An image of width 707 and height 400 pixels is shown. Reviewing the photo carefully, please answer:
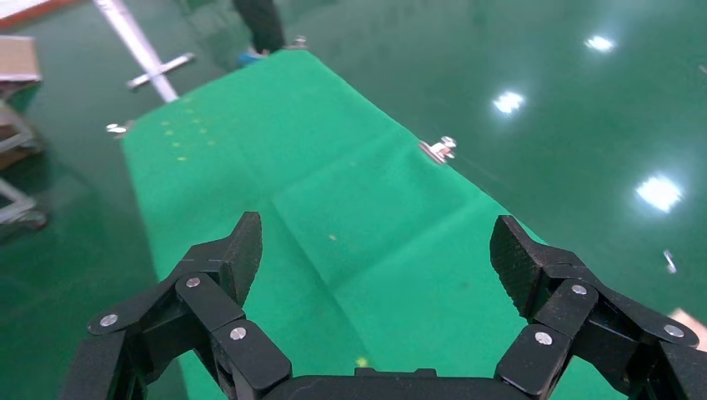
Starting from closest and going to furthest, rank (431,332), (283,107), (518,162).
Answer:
(431,332), (518,162), (283,107)

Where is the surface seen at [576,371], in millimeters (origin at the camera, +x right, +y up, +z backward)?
(287, -218, -469)

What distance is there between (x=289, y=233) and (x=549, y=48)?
71.9cm

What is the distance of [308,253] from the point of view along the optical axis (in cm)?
66.8

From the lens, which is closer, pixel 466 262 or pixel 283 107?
pixel 466 262

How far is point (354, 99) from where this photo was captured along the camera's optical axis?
0.898m

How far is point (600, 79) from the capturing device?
738 mm

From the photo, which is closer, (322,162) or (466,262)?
(466,262)

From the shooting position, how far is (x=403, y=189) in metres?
0.705

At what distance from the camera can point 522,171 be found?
67.1 centimetres

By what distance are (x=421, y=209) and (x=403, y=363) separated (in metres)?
0.269

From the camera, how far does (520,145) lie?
0.706 metres

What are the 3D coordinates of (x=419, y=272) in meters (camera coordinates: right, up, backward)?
(0.105, -0.112, -0.597)

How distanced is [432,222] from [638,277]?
0.311 meters

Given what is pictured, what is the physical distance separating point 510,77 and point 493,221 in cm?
38.7

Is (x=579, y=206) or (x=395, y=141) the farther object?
(x=395, y=141)

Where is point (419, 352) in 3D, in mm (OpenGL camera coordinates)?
(93, -215, -526)

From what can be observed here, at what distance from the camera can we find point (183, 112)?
1053 mm

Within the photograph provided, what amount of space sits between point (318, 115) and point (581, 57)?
60.4cm

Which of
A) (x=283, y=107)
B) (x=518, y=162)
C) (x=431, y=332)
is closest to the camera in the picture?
(x=431, y=332)

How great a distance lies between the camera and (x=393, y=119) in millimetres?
837

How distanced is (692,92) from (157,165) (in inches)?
46.39

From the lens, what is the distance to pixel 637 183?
1.978 ft
